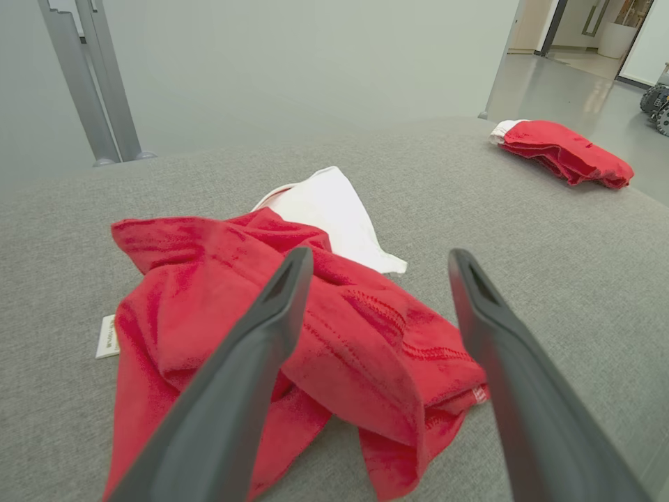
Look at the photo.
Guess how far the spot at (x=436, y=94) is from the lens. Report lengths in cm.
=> 92.6
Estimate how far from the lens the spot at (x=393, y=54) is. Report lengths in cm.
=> 78.1
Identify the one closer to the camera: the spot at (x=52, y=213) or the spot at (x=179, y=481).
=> spot at (x=179, y=481)
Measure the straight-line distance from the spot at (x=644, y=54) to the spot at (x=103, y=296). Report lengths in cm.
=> 466.3
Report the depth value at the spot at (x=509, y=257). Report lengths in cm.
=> 28.6
